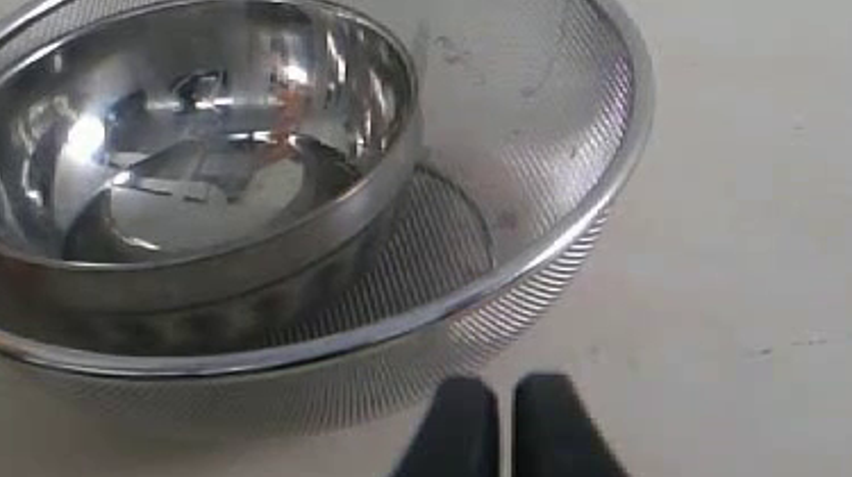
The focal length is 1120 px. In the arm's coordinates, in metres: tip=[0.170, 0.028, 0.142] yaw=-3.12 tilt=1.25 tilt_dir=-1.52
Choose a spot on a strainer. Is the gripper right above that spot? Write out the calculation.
Strainer: at (541, 89)
Spot straight below the gripper: below the image
Gap right in the image ≈ 0.003 m
Gap up in the image ≈ 0.212 m
Image right, in the arm's axes = (cos(yaw), sin(yaw)) = (cos(-3.12), sin(-3.12)) = (-1.000, -0.022)
Image up, in the arm's axes = (-sin(yaw), cos(yaw)) = (0.022, -1.000)
Move = gap right × image right + gap up × image up = 0.003 × (-1.000, -0.022) + 0.212 × (0.022, -1.000) = (0.002, -0.212) m
Goal = tip + move = (0.170, 0.028) + (0.002, -0.212) = (0.172, -0.184) m
Distance to move = √(0.002² + (-0.212)²) = 0.212 m
Lined up (within 0.02 m)? 0.212 ≥ 0.02, so no
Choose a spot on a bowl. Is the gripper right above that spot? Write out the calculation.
Bowl: at (178, 144)
Spot straight below the gripper: below the image
Gap right in the image ≈ -0.107 m
Gap up in the image ≈ 0.190 m
Image right, in the arm's axes = (cos(yaw), sin(yaw)) = (cos(-3.12), sin(-3.12)) = (-1.000, -0.022)
Image up, in the arm's axes = (-sin(yaw), cos(yaw)) = (0.022, -1.000)
Move = gap right × image right + gap up × image up = -0.107 × (-1.000, -0.022) + 0.190 × (0.022, -1.000) = (0.111, -0.188) m
Goal = tip + move = (0.170, 0.028) + (0.111, -0.188) = (0.281, -0.160) m
Distance to move = √(0.111² + (-0.188)²) = 0.218 m
Lined up (within 0.02 m)? 0.218 ≥ 0.02, so no
